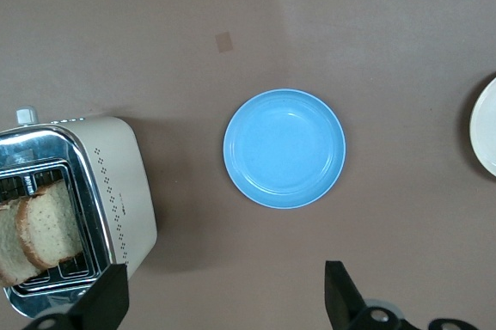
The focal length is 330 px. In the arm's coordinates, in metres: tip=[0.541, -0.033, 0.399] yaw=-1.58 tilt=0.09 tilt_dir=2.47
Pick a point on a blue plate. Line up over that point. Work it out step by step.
Blue plate: at (284, 139)
Going straight down, the gripper lands at: (256, 143)
Error right in the image ~ 0.047 m
Error up in the image ~ 0.005 m
Image right, in the arm's axes = (cos(yaw), sin(yaw)) = (cos(-1.58), sin(-1.58)) = (-0.009, -1.000)
Image up, in the arm's axes = (-sin(yaw), cos(yaw)) = (1.000, -0.009)
Move = error right * image right + error up * image up = 0.047 * (-0.009, -1.000) + 0.005 * (1.000, -0.009) = (0.005, -0.047) m
Target = tip + move = (0.541, -0.033) + (0.005, -0.047) = (0.546, -0.080) m
Length of the move = sqrt(0.005**2 + (-0.047)**2) = 0.047 m
Lined up before the move (within 0.02 m)? 0.047 >= 0.02, so no
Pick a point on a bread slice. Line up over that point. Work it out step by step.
Bread slice: at (46, 227)
Going straight down, the gripper lands at: (256, 143)
Error right in the image ~ -0.243 m
Error up in the image ~ -0.068 m
Image right, in the arm's axes = (cos(yaw), sin(yaw)) = (cos(-1.58), sin(-1.58)) = (-0.009, -1.000)
Image up, in the arm's axes = (-sin(yaw), cos(yaw)) = (1.000, -0.009)
Move = error right * image right + error up * image up = -0.243 * (-0.009, -1.000) + (-0.068) * (1.000, -0.009) = (-0.066, 0.244) m
Target = tip + move = (0.541, -0.033) + (-0.066, 0.244) = (0.475, 0.211) m
Length of the move = sqrt((-0.066)**2 + 0.244**2) = 0.253 m
Lined up before the move (within 0.02 m)? 0.253 >= 0.02, so no
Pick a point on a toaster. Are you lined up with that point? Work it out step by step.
Toaster: at (88, 152)
Going straight down, the gripper lands at: (256, 143)
Error right in the image ~ -0.201 m
Error up in the image ~ 0.015 m, after correcting for the viewing angle (in raw pixels, the point is below the landing spot)
Image right, in the arm's axes = (cos(yaw), sin(yaw)) = (cos(-1.58), sin(-1.58)) = (-0.009, -1.000)
Image up, in the arm's axes = (-sin(yaw), cos(yaw)) = (1.000, -0.009)
Move = error right * image right + error up * image up = -0.201 * (-0.009, -1.000) + 0.015 * (1.000, -0.009) = (0.017, 0.201) m
Target = tip + move = (0.541, -0.033) + (0.017, 0.201) = (0.558, 0.168) m
Length of the move = sqrt(0.017**2 + 0.201**2) = 0.202 m
Lined up (within 0.02 m)? 0.202 >= 0.02, so no
